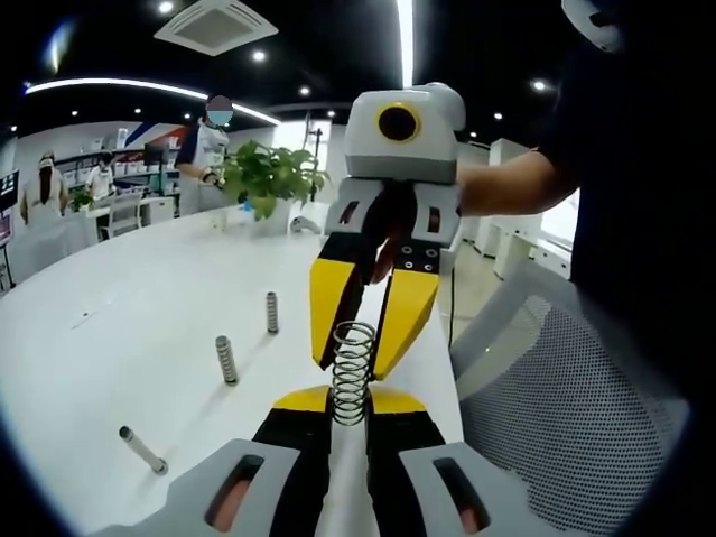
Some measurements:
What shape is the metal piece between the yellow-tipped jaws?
It is a coil, wound into a roughly cylindrical spiral.
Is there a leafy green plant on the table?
Yes, there is.
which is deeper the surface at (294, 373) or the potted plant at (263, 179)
potted plant at (263, 179)
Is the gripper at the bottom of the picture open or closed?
It looks mostly closed, with its yellow tips close together around the lower end of a spring.
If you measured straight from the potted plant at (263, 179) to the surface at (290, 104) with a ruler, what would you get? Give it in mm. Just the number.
4798
